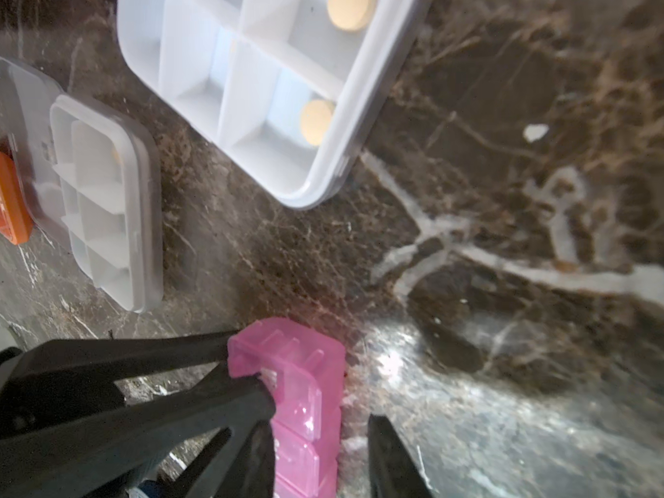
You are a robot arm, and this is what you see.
- estimated depth of the pink pillbox seen at [299, 388] (cm): 10.8
- range to the surface at [347, 214] (cm): 10.4
- depth of the surface at [448, 494] (cm): 11.7
- distance between the surface at [448, 494] and the pink pillbox seen at [299, 388] (cm): 6.5
- the surface at [598, 148]-to-surface at [16, 228] depth gap (cm): 17.3
